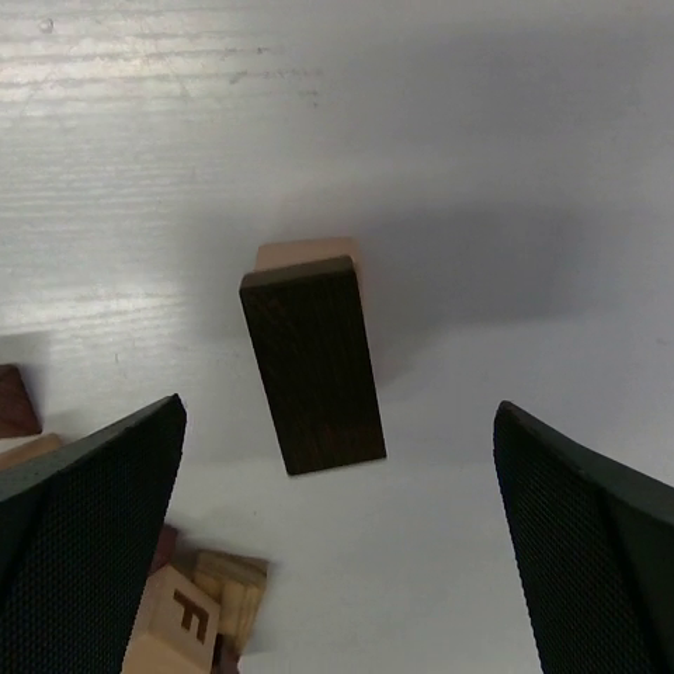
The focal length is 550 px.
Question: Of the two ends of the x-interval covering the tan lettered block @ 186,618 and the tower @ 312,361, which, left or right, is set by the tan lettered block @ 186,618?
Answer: left

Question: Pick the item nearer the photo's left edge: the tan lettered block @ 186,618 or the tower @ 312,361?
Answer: the tan lettered block

